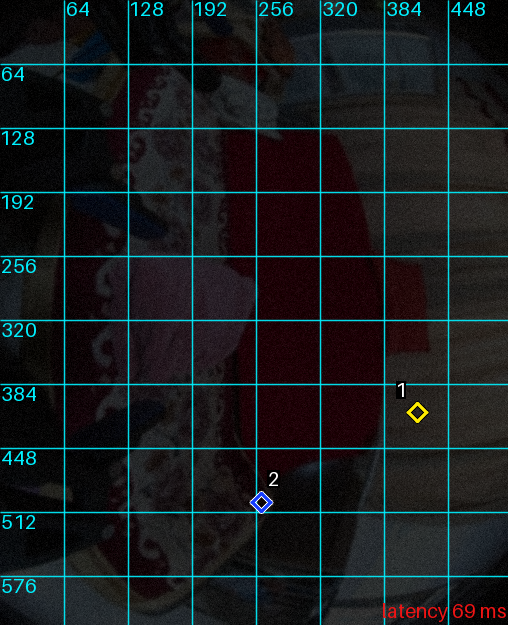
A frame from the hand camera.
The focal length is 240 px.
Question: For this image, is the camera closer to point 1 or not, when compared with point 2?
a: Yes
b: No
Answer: b

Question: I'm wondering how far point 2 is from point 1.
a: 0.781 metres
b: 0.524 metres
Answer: a

